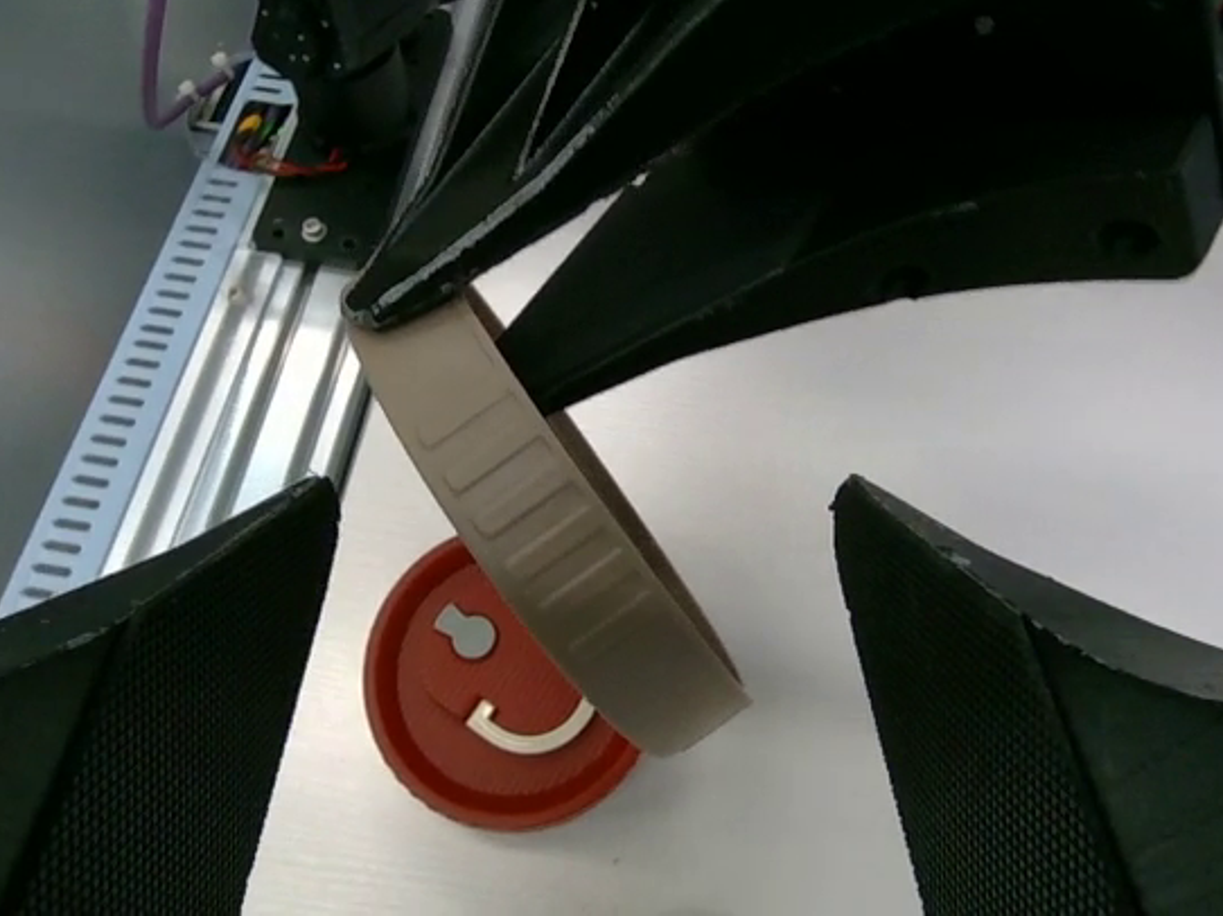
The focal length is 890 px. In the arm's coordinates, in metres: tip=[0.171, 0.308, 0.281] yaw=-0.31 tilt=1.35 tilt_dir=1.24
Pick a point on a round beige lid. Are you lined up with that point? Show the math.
Round beige lid: pixel (517, 477)
Where the gripper would land if it went straight down: (577, 501)
Gap right in the image ≈ -0.010 m
Gap up in the image ≈ -0.003 m
Image right, in the arm's axes = (cos(yaw), sin(yaw)) = (cos(-0.31), sin(-0.31)) = (0.952, -0.305)
Image up, in the arm's axes = (-sin(yaw), cos(yaw)) = (0.305, 0.952)
Move = gap right · image right + gap up · image up = -0.010 · (0.952, -0.305) + (-0.003) · (0.305, 0.952) = (-0.010, 0.000) m
New position = tip + move = (0.171, 0.308) + (-0.010, 0.000) = (0.161, 0.308) m
Distance to move = √((-0.010)² + 0.000²) = 0.010 m
Lined up (within 0.02 m)? 0.010 < 0.02, so yes
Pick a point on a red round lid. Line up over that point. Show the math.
Red round lid: pixel (481, 725)
Where the gripper would land if it went straight down: (577, 501)
Gap right in the image ≈ -0.025 m
Gap up in the image ≈ -0.013 m
Image right, in the arm's axes = (cos(yaw), sin(yaw)) = (cos(-0.31), sin(-0.31)) = (0.952, -0.305)
Image up, in the arm's axes = (-sin(yaw), cos(yaw)) = (0.305, 0.952)
Move = gap right · image right + gap up · image up = -0.025 · (0.952, -0.305) + (-0.013) · (0.305, 0.952) = (-0.028, -0.005) m
New position = tip + move = (0.171, 0.308) + (-0.028, -0.005) = (0.143, 0.303) m
Distance to move = √((-0.028)² + (-0.005)²) = 0.028 m
Lined up to begin with (within 0.02 m)? 0.028 ≥ 0.02, so no
